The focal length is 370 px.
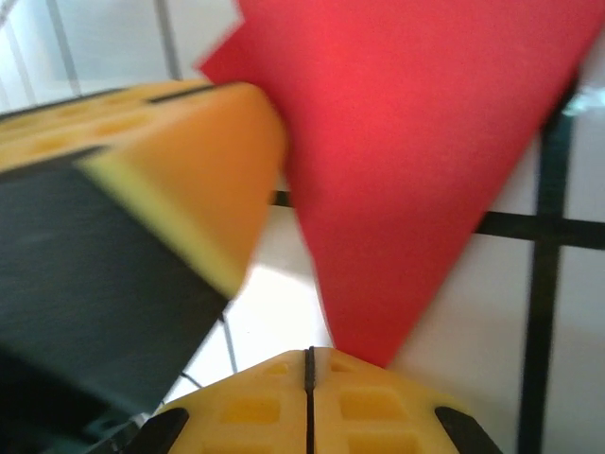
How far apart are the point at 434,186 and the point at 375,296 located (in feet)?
0.088

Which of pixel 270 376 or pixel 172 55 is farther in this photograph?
pixel 172 55

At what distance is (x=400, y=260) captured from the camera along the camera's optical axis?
0.232ft

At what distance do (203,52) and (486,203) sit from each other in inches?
3.21

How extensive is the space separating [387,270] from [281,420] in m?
0.033

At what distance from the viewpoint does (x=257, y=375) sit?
0.074 meters

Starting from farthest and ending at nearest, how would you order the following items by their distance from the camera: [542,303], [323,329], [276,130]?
[323,329], [276,130], [542,303]

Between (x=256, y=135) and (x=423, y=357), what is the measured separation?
56 millimetres

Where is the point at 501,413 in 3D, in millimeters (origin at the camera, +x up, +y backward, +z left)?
(-34, -68, -37)

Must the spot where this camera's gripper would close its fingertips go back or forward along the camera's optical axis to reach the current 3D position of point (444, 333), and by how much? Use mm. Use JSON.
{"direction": "back", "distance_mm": 21}

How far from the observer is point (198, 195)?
6.1 centimetres

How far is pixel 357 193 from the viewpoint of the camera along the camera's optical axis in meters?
0.072

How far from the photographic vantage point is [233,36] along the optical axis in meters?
0.073

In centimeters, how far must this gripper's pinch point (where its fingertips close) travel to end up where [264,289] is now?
2.9

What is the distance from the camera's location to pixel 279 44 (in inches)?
2.82

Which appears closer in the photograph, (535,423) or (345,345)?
(535,423)

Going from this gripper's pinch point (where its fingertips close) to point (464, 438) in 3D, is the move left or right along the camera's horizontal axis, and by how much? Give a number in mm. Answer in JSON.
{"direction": "right", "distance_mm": 22}

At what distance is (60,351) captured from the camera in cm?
6.2

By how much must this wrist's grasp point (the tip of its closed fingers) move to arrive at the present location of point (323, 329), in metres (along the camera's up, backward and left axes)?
(0.009, -0.005, -0.004)

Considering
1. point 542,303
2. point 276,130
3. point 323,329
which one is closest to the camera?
point 542,303

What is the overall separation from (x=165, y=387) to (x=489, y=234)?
0.066m

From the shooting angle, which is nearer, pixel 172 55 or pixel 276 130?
pixel 276 130

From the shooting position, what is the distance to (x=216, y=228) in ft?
0.209

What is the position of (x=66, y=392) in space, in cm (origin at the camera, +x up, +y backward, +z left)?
(-3.0, -6.9, 4.4)

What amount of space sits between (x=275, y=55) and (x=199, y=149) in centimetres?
2.6

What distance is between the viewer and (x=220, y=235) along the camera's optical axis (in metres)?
0.065

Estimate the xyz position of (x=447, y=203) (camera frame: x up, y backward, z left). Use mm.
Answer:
(4, -61, -24)
